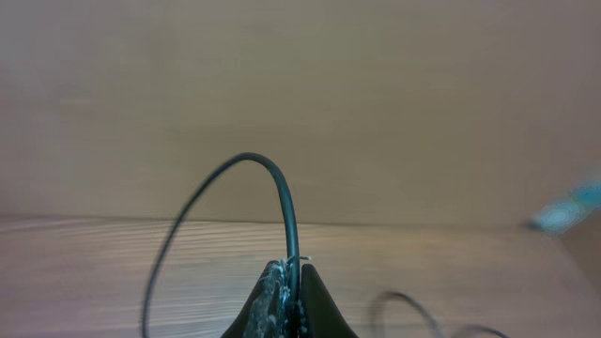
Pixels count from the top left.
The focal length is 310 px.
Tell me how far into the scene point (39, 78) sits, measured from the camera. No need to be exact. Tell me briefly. Point (39, 78) appears at a camera distance of 31 cm.
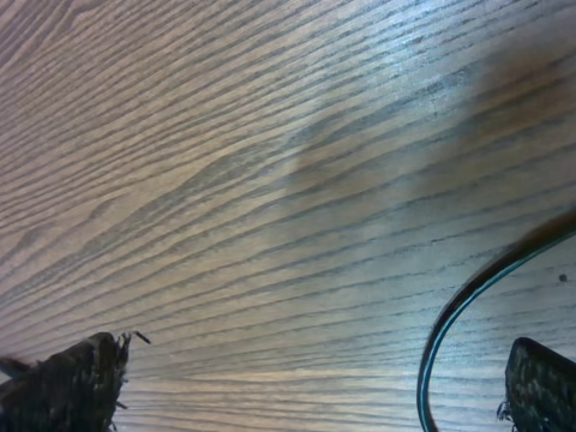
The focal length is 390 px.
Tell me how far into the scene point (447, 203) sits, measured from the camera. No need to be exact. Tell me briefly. Point (447, 203) appears at a camera distance of 15 cm.
